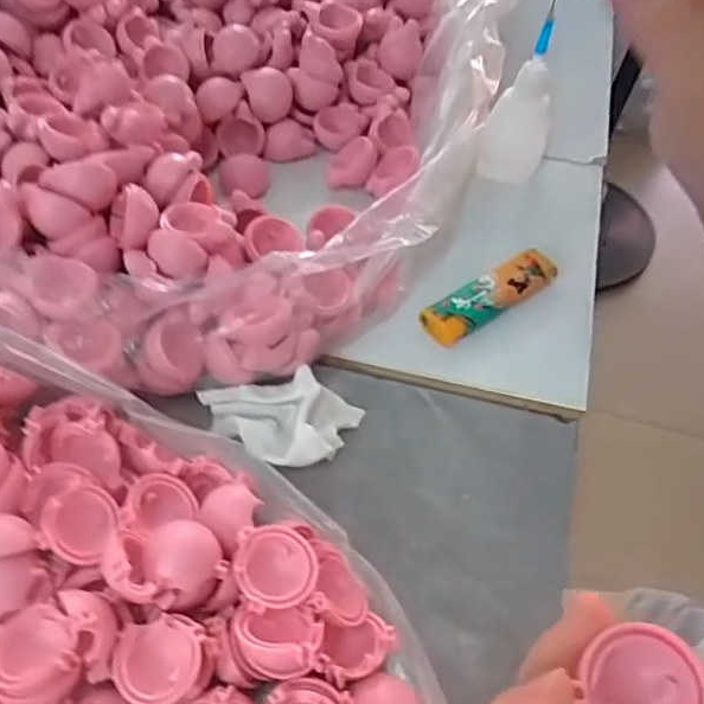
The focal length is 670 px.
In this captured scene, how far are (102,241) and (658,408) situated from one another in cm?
121.8

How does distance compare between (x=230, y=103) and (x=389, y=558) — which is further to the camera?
(x=230, y=103)

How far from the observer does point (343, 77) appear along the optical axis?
43.5 cm

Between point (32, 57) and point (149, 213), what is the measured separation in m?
0.164

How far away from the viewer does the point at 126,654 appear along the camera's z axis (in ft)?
0.696

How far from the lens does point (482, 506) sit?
11.59 inches

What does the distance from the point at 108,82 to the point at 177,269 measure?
0.116m

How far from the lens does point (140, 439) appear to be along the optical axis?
0.886 ft

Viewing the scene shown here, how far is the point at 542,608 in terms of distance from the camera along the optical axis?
0.265m

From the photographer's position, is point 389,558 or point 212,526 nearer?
point 212,526

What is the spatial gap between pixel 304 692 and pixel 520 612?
0.317 ft

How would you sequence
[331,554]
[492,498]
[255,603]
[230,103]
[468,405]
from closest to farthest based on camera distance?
[255,603] < [331,554] < [492,498] < [468,405] < [230,103]

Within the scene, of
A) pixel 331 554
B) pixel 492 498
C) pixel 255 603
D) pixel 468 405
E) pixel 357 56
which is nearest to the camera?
pixel 255 603

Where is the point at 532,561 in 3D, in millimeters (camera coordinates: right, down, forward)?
(74, 87, 278)

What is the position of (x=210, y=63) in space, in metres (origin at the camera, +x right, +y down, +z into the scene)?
(-0.085, -0.168, 0.404)

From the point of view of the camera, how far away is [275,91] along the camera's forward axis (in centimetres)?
41.1

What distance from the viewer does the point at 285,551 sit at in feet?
0.789

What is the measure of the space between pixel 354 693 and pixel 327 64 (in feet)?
1.134

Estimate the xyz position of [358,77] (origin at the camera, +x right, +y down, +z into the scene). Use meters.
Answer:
(0.002, -0.169, 0.439)

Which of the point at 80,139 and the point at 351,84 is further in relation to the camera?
the point at 351,84

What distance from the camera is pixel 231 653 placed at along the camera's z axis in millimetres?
221

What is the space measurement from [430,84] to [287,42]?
0.094 metres

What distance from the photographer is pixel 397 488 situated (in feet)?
0.977
